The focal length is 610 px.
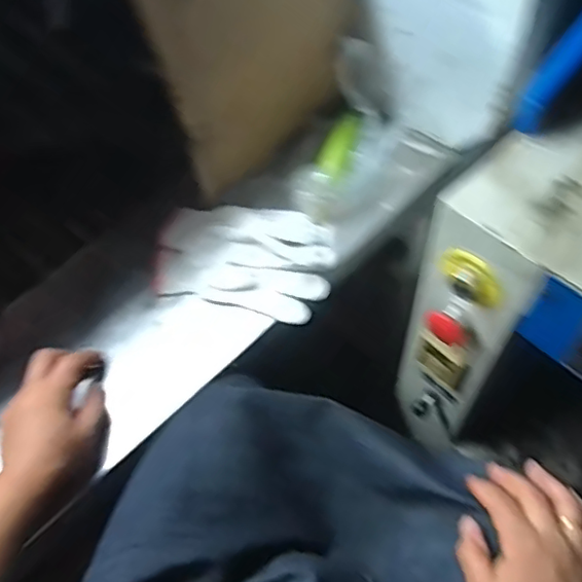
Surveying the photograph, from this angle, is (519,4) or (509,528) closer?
(509,528)

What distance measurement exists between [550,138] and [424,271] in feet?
0.51

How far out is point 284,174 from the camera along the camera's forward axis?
2.451 feet

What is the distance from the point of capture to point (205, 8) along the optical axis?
55.7 cm

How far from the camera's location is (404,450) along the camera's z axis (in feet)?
1.80

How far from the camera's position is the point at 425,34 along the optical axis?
0.67m

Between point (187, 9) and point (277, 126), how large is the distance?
0.19m

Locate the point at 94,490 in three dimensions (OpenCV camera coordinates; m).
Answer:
(-0.180, 0.183, 0.558)

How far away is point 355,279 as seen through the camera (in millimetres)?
713

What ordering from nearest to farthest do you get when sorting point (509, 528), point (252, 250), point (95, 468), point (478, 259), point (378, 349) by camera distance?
point (509, 528) → point (478, 259) → point (95, 468) → point (252, 250) → point (378, 349)

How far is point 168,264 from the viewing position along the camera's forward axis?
2.205ft

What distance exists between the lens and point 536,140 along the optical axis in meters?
0.51

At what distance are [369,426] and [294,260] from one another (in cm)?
19.5

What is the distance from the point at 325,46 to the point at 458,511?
496 millimetres

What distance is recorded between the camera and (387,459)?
1.771 ft

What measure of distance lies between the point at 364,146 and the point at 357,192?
56mm

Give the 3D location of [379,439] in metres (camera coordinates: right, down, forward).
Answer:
(0.081, 0.135, 0.553)

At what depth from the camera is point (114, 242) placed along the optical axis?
685mm

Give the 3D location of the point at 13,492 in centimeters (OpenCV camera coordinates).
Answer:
(-22.8, 16.5, 50.0)

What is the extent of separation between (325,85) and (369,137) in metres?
0.09

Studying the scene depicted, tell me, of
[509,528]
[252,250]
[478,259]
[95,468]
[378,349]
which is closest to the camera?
[509,528]

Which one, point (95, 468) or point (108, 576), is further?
point (95, 468)

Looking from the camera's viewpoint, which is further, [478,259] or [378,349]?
[378,349]
